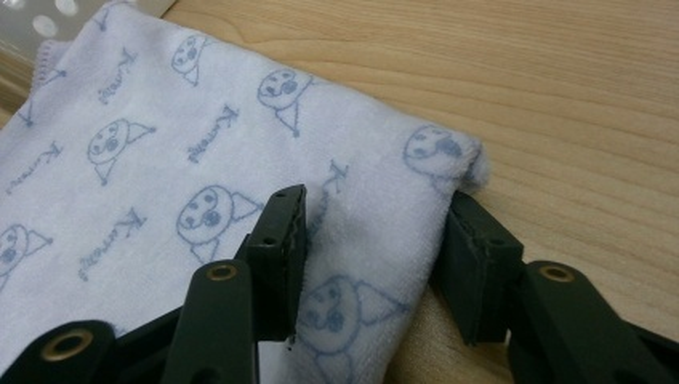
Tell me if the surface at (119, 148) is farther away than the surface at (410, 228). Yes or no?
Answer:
Yes.
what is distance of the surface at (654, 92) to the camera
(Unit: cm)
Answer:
About 11.2 cm.
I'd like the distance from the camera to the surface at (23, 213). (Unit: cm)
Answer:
About 11.6 cm.
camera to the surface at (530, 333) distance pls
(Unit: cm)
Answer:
About 6.2 cm.
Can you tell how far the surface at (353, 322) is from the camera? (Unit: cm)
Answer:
About 7.5 cm.
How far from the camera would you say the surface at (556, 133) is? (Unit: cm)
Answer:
About 11.5 cm.
